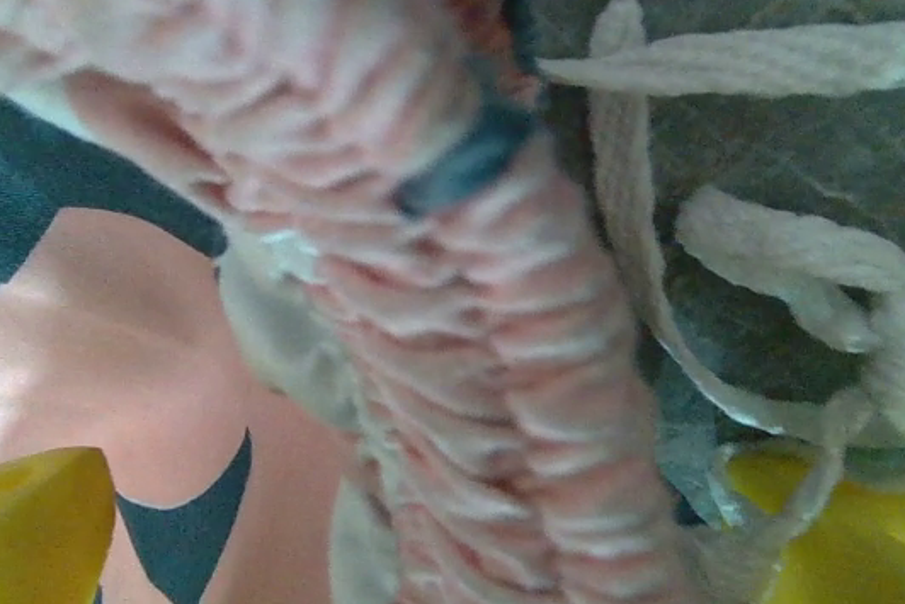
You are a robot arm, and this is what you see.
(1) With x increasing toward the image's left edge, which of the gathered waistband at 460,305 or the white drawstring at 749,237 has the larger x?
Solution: The gathered waistband.
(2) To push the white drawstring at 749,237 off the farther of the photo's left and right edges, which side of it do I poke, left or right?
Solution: Right.
